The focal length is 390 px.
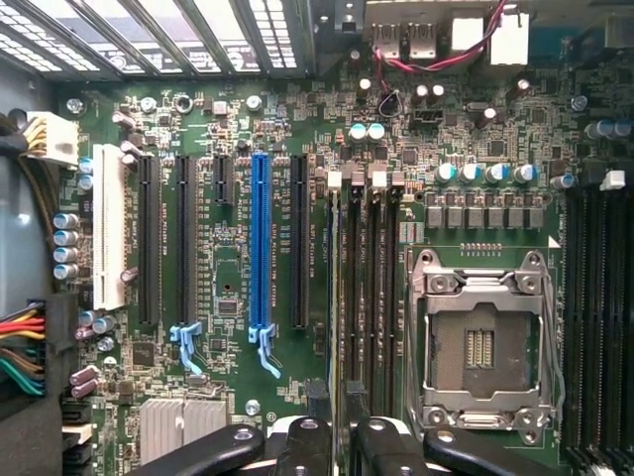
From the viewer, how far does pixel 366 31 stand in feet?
0.629

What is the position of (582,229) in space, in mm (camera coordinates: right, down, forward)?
(140, -7, 202)

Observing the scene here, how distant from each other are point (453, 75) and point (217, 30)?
0.122 metres

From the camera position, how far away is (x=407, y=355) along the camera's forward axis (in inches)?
8.17

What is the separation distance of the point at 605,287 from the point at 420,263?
98 millimetres

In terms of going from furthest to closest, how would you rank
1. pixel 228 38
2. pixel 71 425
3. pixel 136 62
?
pixel 71 425, pixel 136 62, pixel 228 38

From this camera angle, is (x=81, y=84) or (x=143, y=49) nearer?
(x=143, y=49)

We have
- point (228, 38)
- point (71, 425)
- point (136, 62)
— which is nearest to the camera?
point (228, 38)

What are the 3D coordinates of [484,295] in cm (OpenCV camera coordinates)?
(8.7, 2.7, 19.9)

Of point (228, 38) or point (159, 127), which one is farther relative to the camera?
point (159, 127)

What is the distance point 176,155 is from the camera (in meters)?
0.213

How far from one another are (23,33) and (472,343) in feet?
0.837

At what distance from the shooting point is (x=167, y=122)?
0.698 feet

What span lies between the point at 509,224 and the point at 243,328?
15.1 centimetres

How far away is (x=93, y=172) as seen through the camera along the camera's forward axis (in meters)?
0.200

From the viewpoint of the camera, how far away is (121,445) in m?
0.217

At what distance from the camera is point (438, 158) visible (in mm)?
207

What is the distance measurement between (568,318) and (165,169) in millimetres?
230

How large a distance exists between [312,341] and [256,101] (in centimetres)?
13.3

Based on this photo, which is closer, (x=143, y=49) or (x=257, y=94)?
(x=143, y=49)

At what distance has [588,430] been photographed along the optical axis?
0.202m

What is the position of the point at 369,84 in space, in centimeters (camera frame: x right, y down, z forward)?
(2.7, -7.9, 19.5)

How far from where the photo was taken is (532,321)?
20.4 centimetres
